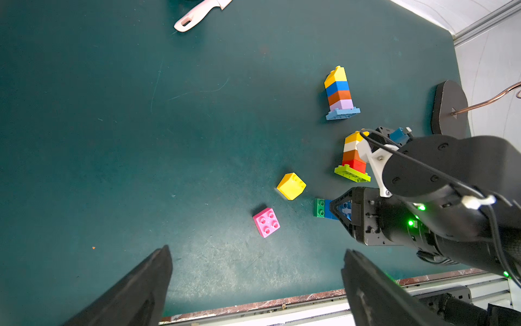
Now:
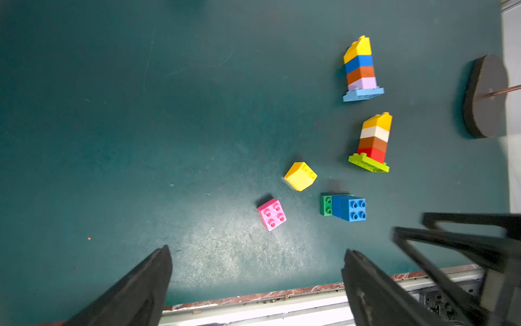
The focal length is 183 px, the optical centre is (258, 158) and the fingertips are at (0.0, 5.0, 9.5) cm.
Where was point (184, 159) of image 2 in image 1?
[185, 172]
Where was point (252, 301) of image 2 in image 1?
[249, 312]
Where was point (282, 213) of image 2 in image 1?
[276, 220]
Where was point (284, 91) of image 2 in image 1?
[274, 112]
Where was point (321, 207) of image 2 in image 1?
[314, 209]
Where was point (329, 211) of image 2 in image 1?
[322, 212]
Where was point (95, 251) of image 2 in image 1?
[99, 260]
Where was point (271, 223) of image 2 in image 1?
[266, 230]
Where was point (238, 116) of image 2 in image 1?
[233, 134]
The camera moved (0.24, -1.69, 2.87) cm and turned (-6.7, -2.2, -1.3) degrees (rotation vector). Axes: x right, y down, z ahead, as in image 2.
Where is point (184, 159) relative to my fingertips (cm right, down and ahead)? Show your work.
In image 1: (185, 172)
Lens distortion: small, but non-square pixels can throw off triangulation
Depth ≈ 25.3 cm
Right of the camera = (x - centre x) × depth / focal length = (184 - 258) × 25.3 / 183 = -10.2 cm
Down from the camera = (y - centre y) × depth / focal length = (159 - 158) × 25.3 / 183 = 0.1 cm
From the fingertips = (right, down, depth) - fingertips = (-10.2, 0.1, 25.3) - (0.0, 5.0, 9.5) = (-10.2, -4.9, 15.8) cm
Between the fingers? no
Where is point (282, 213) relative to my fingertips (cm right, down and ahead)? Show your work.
In image 1: (276, 220)
Lens distortion: small, but non-square pixels can throw off triangulation
Depth ≈ 27.3 cm
Right of the camera ≈ 3.7 cm
Down from the camera ≈ 7.7 cm
From the fingertips = (right, down, depth) - fingertips = (3.7, 7.7, 27.3) - (0.0, 5.0, 9.5) = (3.7, 2.7, 17.8) cm
Between the fingers? no
